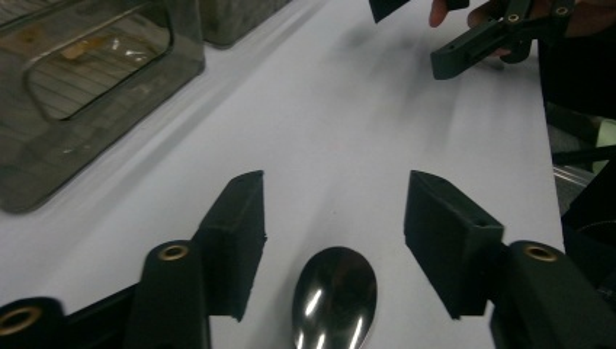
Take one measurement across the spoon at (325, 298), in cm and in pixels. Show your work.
Actual size ≈ 3.4 cm
Endpoints: (294, 298), (375, 298)
Apparent size = 375 − 294 = 81 px
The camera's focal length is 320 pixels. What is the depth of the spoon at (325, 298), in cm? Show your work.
Depth = focal length × actual size ÷ apparent size = 320 × 3.4 ÷ 81 = 13.4 cm
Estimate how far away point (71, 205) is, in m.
0.155
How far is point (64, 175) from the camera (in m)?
0.155
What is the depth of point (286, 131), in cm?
20.9
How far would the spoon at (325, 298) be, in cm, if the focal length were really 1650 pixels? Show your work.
Depth = focal length × actual size ÷ apparent size = 1650 × 3.4 ÷ 81 = 69.3 cm
